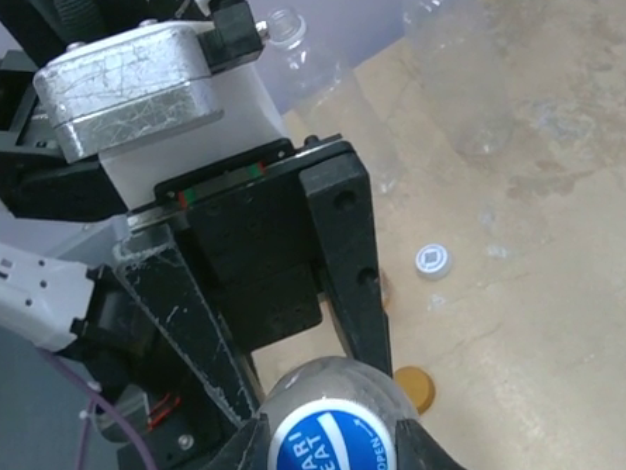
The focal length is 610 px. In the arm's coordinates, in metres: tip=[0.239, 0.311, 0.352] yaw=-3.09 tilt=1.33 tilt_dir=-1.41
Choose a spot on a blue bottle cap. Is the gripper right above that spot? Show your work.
Blue bottle cap: pixel (331, 458)
Spot straight below the gripper: (334, 432)
Offset right in the image ≈ 0.005 m
Offset up in the image ≈ -0.010 m
Image right, in the arm's axes = (cos(yaw), sin(yaw)) = (cos(-3.09), sin(-3.09)) = (-0.999, -0.052)
Image up, in the arm's axes = (-sin(yaw), cos(yaw)) = (0.052, -0.999)
Move = offset right * image right + offset up * image up = 0.005 * (-0.999, -0.052) + (-0.010) * (0.052, -0.999) = (-0.006, 0.010) m
Target = tip + move = (0.239, 0.311) + (-0.006, 0.010) = (0.233, 0.321) m
Distance to move = sqrt((-0.006)^2 + 0.010^2) = 0.012 m
Lined up (within 0.02 m)? 0.012 < 0.02, so yes
